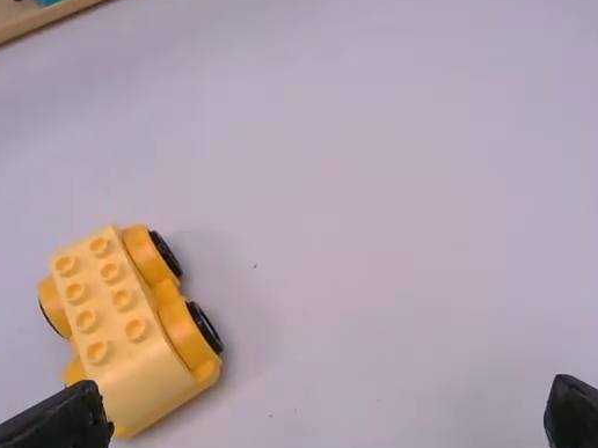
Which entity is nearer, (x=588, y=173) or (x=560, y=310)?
(x=560, y=310)

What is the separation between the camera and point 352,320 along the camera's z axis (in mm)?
210

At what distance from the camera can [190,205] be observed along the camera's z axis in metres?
0.265

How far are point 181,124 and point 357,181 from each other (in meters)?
0.128

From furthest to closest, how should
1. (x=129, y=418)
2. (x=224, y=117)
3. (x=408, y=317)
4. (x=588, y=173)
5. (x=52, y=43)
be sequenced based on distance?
(x=52, y=43)
(x=224, y=117)
(x=588, y=173)
(x=408, y=317)
(x=129, y=418)

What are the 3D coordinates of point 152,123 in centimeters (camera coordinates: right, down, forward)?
(-9.8, -6.7, 31.0)

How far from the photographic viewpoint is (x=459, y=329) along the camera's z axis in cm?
19.9

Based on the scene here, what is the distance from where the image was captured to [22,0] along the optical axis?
423mm

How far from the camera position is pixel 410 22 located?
1.082ft

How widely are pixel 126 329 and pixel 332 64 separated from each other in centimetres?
22.3

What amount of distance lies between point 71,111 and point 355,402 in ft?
0.918

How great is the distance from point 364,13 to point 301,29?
0.049 meters

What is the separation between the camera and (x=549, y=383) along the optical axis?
18.0 cm

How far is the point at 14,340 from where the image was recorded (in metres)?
0.233

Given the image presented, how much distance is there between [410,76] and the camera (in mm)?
297

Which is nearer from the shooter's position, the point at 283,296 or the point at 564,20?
the point at 283,296

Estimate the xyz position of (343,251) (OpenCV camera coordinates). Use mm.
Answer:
(23, 14, 231)

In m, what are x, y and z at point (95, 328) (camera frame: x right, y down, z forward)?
(-0.081, 0.042, 0.184)

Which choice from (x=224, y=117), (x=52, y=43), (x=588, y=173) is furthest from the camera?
(x=52, y=43)

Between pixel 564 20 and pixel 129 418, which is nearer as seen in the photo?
pixel 129 418

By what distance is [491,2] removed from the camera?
0.330 metres

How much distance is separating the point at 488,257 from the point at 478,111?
0.102 meters

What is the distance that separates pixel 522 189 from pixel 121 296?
0.203 meters
